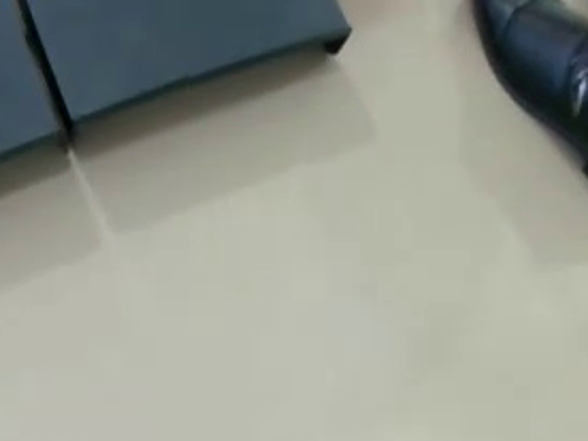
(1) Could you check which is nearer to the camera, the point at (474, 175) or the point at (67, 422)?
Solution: point at (67, 422)
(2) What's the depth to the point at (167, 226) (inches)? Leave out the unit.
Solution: 21.6
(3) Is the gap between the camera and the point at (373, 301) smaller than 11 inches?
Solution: no
